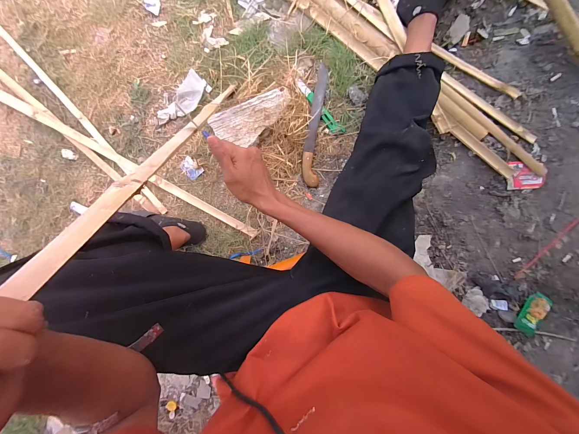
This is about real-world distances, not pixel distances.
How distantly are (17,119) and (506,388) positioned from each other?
1.180m

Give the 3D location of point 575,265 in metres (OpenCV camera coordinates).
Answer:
(0.794, 0.135, 0.698)

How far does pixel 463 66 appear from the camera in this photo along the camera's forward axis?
68.5cm

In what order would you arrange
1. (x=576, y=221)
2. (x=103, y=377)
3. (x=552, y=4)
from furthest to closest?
1. (x=576, y=221)
2. (x=552, y=4)
3. (x=103, y=377)

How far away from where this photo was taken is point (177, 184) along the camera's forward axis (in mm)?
731

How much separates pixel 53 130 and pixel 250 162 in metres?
0.753

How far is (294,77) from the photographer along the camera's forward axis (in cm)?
68.3

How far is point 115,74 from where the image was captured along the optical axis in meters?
0.717

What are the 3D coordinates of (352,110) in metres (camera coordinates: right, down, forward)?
(0.175, -0.295, 0.695)

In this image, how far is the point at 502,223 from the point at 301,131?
62.0 cm

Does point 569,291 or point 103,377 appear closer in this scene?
point 103,377

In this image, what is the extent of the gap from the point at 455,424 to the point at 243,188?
1.065ft

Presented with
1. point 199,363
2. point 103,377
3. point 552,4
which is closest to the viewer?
point 103,377

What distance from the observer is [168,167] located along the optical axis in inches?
28.53

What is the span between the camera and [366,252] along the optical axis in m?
0.359

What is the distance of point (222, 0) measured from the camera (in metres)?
0.703

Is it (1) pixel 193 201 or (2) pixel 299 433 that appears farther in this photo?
(1) pixel 193 201

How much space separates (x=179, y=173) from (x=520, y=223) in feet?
3.199

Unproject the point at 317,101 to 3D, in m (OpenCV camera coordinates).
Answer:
(0.077, -0.317, 0.690)

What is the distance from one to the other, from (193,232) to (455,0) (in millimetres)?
962

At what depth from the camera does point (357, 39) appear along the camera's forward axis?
0.668 m

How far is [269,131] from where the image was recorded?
0.689 m

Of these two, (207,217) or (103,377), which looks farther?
(207,217)
